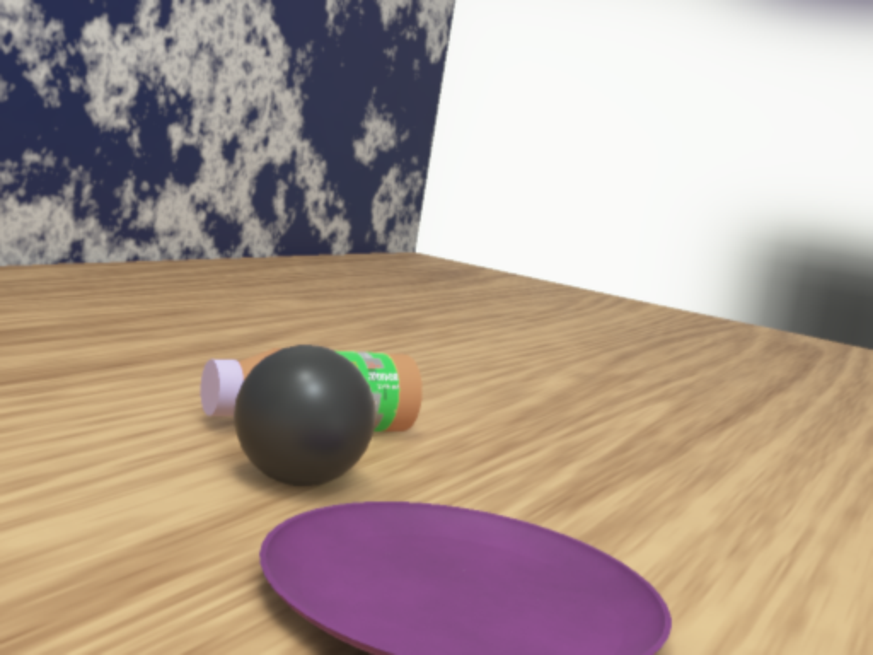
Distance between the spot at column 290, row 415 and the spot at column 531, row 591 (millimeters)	133 mm
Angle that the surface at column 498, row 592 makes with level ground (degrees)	0 deg
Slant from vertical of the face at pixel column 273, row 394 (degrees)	26 deg
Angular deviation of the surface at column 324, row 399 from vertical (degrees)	28 deg
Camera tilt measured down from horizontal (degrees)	9 deg
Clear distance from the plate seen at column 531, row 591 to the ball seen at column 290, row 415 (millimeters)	29 mm
